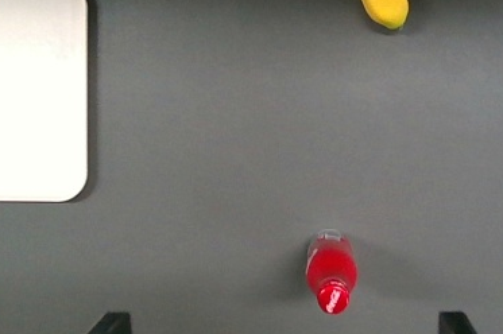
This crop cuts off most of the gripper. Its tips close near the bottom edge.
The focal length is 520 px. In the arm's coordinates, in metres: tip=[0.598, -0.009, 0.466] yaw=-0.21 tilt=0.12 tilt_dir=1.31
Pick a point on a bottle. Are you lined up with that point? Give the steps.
Bottle: at (331, 270)
Where the gripper would land: (305, 184)
Offset right in the picture ≈ 0.025 m
Offset up in the picture ≈ -0.065 m
Picture right, in the arm's axes = (cos(yaw), sin(yaw)) = (cos(-0.21), sin(-0.21)) = (0.978, -0.208)
Picture up, in the arm's axes = (-sin(yaw), cos(yaw)) = (0.208, 0.978)
Move = offset right · picture right + offset up · picture up = 0.025 · (0.978, -0.208) + (-0.065) · (0.208, 0.978) = (0.011, -0.069) m
Target = tip + move = (0.598, -0.009) + (0.011, -0.069) = (0.609, -0.078) m
Length of the move = √(0.011² + (-0.069)²) = 0.070 m
Lined up (within 0.02 m)? 0.070 ≥ 0.02, so no
